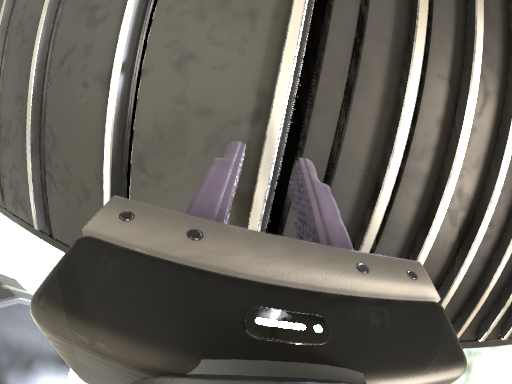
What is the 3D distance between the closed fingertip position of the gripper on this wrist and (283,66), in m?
0.095

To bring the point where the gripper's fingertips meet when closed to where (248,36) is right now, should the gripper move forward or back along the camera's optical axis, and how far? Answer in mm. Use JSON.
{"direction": "forward", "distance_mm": 38}

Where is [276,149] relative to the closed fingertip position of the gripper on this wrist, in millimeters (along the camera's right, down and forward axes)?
(10, -20, 51)

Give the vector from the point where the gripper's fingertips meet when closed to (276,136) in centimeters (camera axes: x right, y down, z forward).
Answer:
(0.9, -3.0, 4.2)

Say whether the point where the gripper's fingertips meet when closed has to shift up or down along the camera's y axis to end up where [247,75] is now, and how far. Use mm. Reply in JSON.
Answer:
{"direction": "up", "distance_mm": 94}

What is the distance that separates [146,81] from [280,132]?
15.9 cm

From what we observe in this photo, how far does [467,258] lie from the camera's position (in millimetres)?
225

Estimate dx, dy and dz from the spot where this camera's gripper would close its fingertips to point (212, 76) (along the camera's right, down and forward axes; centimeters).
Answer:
(-5.2, -9.6, 5.6)

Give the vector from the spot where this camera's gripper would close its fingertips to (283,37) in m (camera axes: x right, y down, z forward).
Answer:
(0.018, -0.129, 0.034)

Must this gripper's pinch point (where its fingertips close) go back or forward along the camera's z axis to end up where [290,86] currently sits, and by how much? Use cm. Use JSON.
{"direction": "forward", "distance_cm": 4.4}

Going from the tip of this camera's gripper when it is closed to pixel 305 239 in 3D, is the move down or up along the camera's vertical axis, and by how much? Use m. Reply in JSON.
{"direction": "down", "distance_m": 0.041}

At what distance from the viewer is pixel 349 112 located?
0.230 metres

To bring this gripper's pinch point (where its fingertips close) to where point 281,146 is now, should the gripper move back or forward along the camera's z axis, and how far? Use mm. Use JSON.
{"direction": "forward", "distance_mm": 65}

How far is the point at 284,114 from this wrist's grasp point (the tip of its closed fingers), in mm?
75

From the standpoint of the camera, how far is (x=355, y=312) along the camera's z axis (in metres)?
0.056

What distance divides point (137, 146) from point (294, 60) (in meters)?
0.194

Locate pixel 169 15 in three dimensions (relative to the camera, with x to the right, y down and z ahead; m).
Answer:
(-0.094, -0.192, 0.226)

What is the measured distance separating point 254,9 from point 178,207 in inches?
9.00

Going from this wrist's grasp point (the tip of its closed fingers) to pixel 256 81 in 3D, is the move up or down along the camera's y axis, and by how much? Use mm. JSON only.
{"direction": "up", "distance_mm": 87}

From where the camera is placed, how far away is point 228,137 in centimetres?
25.5
